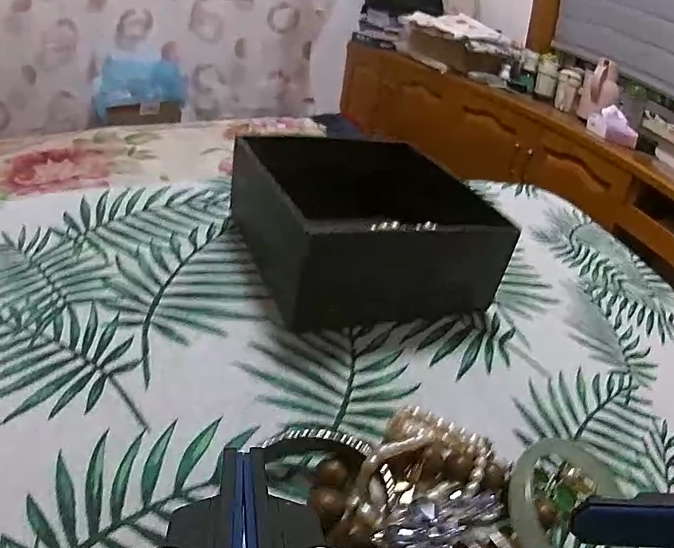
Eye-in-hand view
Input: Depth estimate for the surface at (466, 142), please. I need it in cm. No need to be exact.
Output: 170cm.
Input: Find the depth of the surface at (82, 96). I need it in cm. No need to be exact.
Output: 176cm.
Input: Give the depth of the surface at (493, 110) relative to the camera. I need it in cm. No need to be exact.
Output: 158cm.
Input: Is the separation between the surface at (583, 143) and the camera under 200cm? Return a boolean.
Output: True
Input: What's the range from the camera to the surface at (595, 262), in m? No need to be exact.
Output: 0.39m.
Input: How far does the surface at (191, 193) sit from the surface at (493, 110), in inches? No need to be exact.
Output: 59in.
